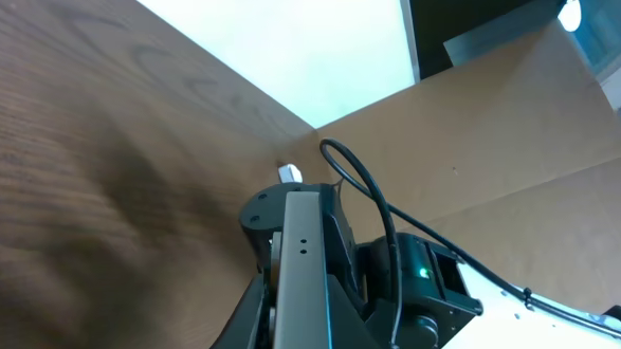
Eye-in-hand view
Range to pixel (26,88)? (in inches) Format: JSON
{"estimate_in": 11.3}
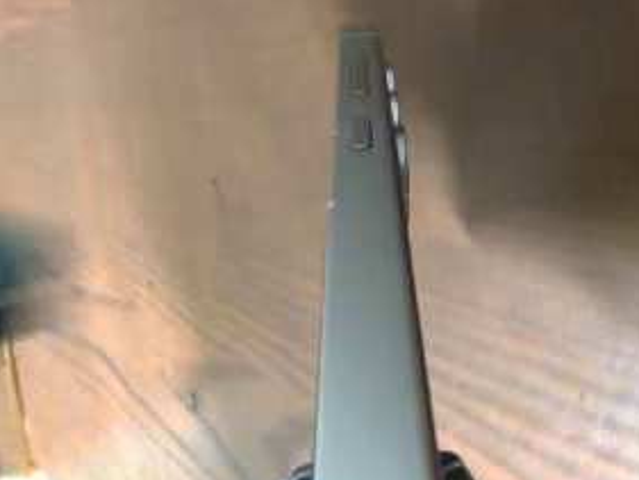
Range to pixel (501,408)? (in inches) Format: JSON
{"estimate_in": 7.9}
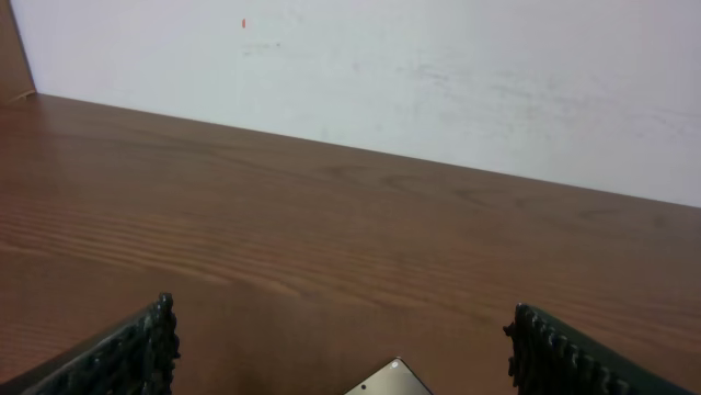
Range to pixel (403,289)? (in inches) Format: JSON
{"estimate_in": 13.8}
